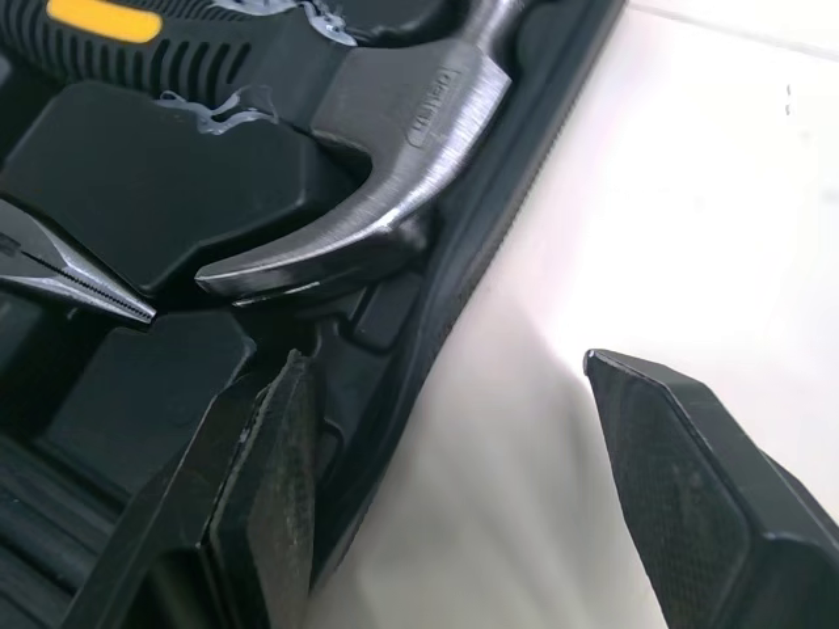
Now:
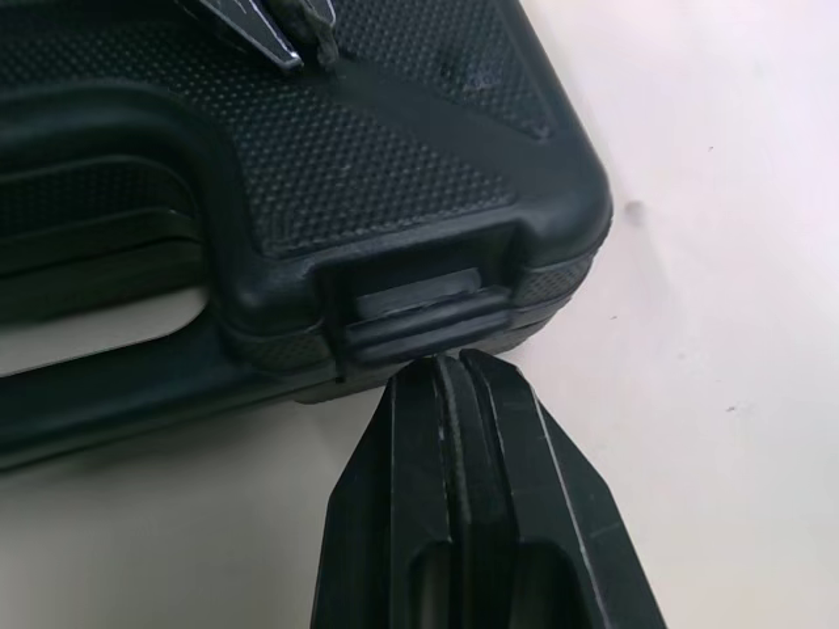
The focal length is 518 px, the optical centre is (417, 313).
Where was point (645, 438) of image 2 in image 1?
out of view
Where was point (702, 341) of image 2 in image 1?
out of view
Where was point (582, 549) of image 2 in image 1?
on the gripper
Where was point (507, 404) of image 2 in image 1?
on the gripper
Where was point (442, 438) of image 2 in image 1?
on the gripper
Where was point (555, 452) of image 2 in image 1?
on the gripper
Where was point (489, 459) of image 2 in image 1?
on the gripper
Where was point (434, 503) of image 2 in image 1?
on the gripper
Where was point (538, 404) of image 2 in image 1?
on the gripper
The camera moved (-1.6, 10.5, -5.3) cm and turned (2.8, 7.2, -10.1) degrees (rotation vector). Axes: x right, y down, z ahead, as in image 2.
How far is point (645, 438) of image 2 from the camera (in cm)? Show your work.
Match in image 1: out of view, so can't triangulate
Estimated depth ≈ 13.0 cm
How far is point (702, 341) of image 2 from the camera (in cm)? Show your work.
Match in image 1: out of view, so can't triangulate
Estimated depth ≈ 14.1 cm
